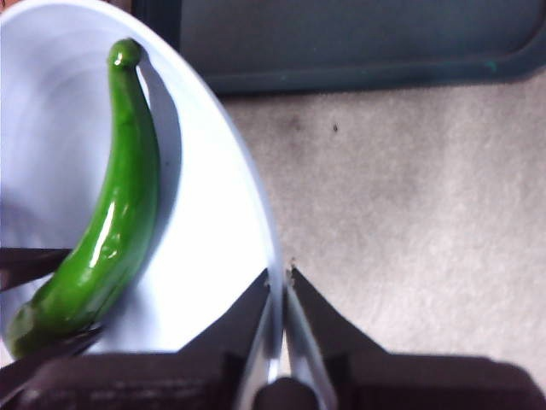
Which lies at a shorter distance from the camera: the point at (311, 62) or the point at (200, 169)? That's the point at (200, 169).
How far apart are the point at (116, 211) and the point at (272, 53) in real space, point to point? I get 14.4 centimetres.
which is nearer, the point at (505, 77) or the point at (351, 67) The point at (505, 77) sits closer.
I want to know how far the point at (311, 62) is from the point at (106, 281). 15.9 centimetres
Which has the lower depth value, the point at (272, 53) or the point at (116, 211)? The point at (116, 211), by the look of it.
